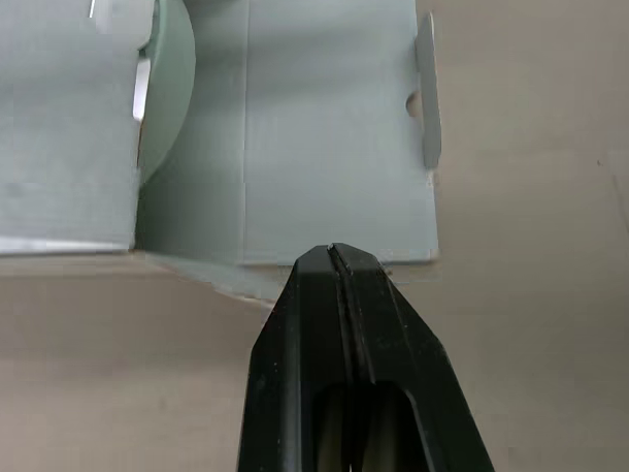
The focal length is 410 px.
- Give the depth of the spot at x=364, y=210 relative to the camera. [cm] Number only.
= 17.6
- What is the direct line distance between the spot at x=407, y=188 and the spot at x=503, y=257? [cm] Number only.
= 4.8
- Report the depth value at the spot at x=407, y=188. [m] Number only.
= 0.175
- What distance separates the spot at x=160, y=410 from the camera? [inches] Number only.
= 6.7
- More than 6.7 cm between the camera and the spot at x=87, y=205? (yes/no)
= yes
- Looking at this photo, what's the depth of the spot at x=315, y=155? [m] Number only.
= 0.184
